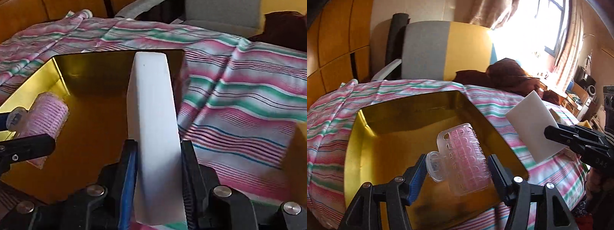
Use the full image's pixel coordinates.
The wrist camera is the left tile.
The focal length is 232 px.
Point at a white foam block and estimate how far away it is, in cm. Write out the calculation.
Position in the image: (154, 122)
Edge pixels: (133, 140), (179, 136)
Size in pixels = √((179 - 133)² + (140 - 136)²) = 46 px
Real size ≈ 2.3 cm
Depth = focal length · real size / size in pixels = 232 · 2.3 / 46 = 11.6 cm
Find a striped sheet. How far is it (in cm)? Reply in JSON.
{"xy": [251, 91], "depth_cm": 31.9}
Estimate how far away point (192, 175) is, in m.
0.088
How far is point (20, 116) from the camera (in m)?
0.205
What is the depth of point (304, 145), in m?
0.183
